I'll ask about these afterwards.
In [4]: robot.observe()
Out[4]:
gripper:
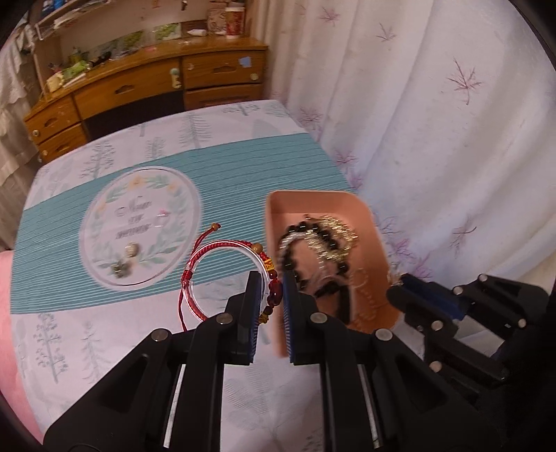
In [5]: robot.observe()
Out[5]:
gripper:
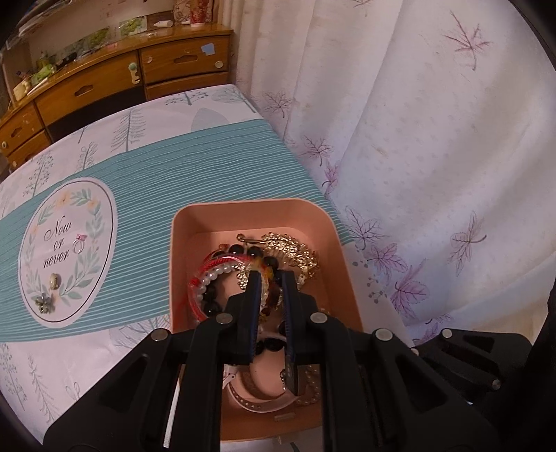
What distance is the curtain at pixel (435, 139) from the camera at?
18.7 cm

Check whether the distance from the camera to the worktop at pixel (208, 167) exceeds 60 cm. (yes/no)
No

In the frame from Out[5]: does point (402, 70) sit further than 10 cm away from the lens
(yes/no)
Yes

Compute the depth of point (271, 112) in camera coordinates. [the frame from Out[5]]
58.2 cm

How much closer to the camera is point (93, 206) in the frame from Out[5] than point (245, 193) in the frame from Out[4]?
10.5 cm

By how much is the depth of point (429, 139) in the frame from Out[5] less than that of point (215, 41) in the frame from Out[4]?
48.5 cm

